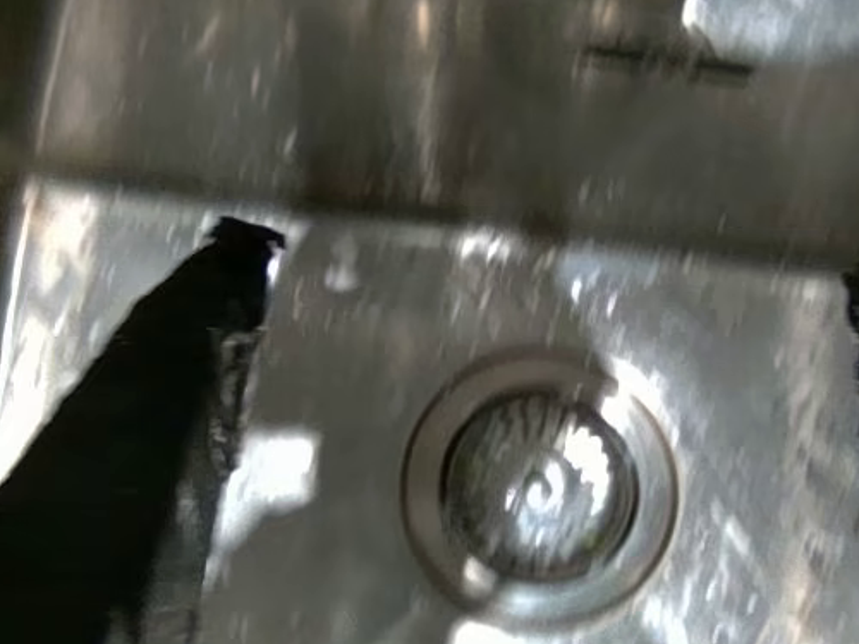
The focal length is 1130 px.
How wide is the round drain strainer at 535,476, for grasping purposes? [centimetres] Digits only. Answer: 10.9
